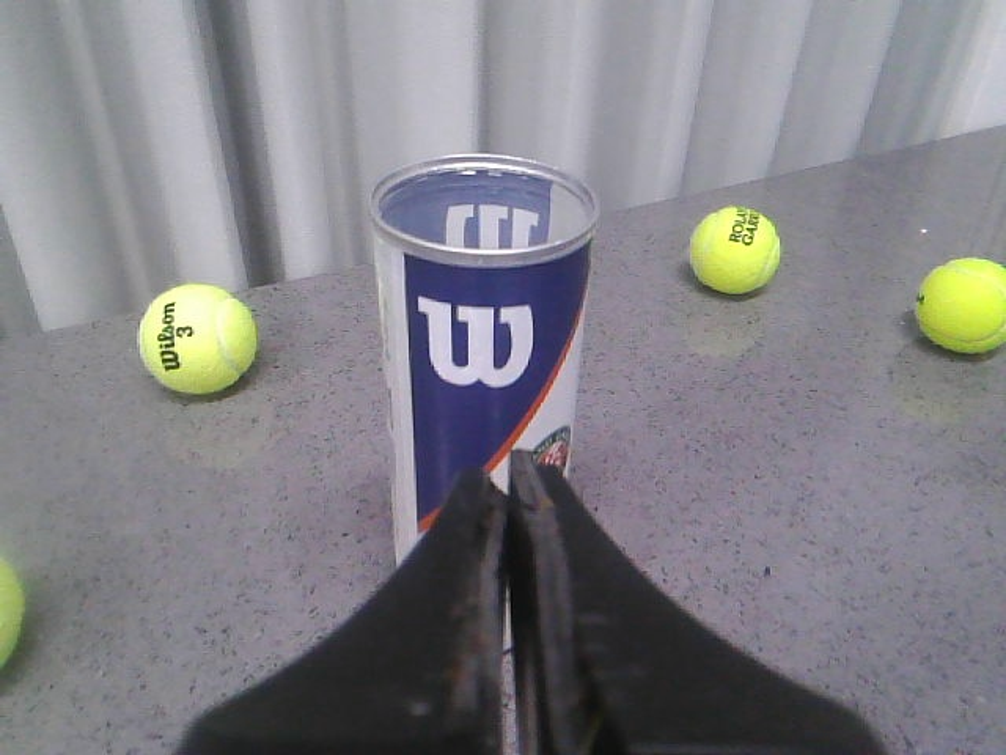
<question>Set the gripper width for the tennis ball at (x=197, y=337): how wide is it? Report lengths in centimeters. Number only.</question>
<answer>6.6</answer>
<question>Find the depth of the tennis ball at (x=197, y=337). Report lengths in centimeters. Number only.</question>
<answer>45.0</answer>
